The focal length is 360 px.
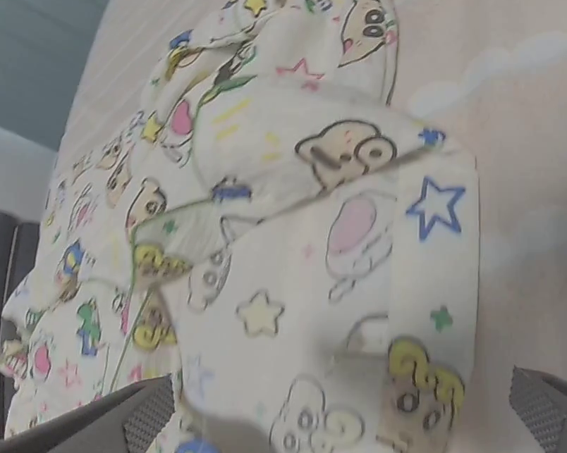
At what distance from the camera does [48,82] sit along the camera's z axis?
1601mm

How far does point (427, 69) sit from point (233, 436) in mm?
203

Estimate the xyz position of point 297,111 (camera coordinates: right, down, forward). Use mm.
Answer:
(5, -47, 145)

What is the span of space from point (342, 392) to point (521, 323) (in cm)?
7.5

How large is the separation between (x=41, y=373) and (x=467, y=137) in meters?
0.389

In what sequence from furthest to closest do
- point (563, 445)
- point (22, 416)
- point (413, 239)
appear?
point (22, 416)
point (413, 239)
point (563, 445)

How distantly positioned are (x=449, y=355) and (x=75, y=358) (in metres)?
0.312

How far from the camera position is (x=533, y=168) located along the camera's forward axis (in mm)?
115

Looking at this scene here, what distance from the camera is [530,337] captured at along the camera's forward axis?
10.3 cm

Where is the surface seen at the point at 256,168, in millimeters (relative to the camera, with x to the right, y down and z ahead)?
(-12, -25, 158)

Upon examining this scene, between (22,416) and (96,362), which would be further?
(22,416)

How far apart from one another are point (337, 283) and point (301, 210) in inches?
1.69

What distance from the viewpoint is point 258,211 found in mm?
187

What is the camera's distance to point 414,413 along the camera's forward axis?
120 millimetres

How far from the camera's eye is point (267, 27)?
7.73 inches

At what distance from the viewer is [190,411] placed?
193 mm

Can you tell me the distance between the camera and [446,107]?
14.5 cm

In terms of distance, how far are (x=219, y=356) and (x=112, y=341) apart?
132 mm

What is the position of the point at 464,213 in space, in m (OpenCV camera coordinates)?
(0.069, -0.004, 0.129)

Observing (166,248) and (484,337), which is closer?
(484,337)

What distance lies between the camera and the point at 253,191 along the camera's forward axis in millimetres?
175

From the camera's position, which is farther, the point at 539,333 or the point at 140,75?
the point at 140,75

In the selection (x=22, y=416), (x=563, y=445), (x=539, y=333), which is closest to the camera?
(x=563, y=445)
